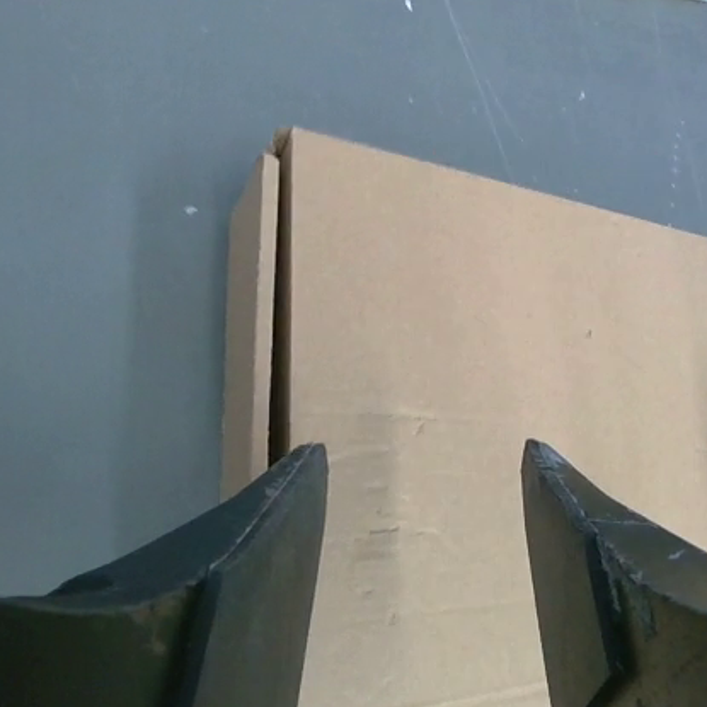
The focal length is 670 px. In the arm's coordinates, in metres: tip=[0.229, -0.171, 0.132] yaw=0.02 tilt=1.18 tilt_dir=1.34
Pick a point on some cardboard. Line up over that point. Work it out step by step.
Cardboard: at (464, 314)
Spot straight below the gripper: (260, 489)
Error right in the image: about 0.050 m
Error up in the image: about 0.059 m
Image right, in the arm's axes = (cos(yaw), sin(yaw)) = (cos(0.02), sin(0.02)) = (1.000, 0.020)
Image up, in the arm's axes = (-sin(yaw), cos(yaw)) = (-0.020, 1.000)
Move = error right * image right + error up * image up = 0.050 * (1.000, 0.020) + 0.059 * (-0.020, 1.000) = (0.049, 0.060) m
Goal = tip + move = (0.229, -0.171) + (0.049, 0.060) = (0.278, -0.111) m
Distance to move = sqrt(0.049^2 + 0.060^2) = 0.077 m
Lined up before the move (within 0.02 m)? 0.077 >= 0.02, so no
